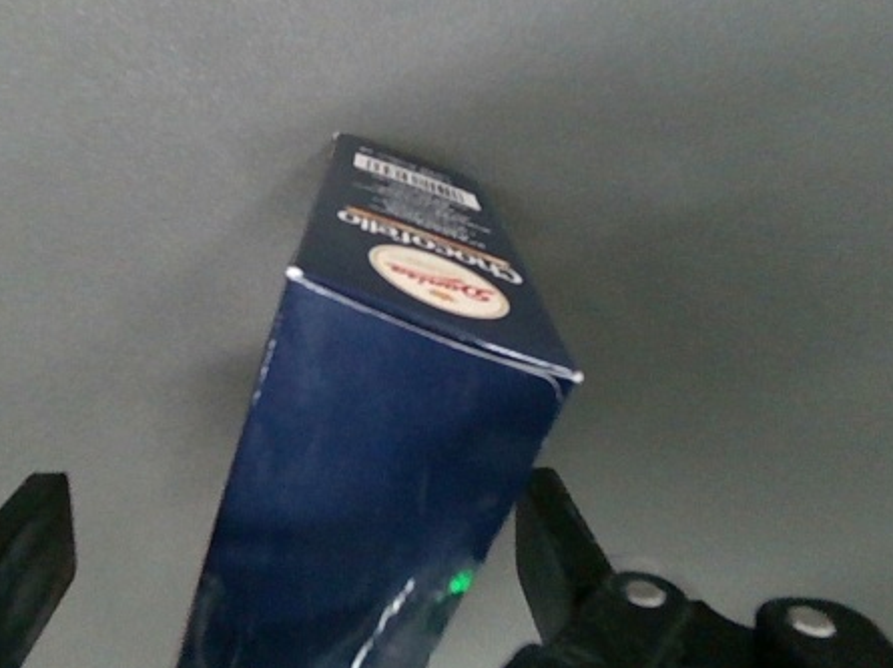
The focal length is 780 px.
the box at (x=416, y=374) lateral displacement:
Right 1 inch
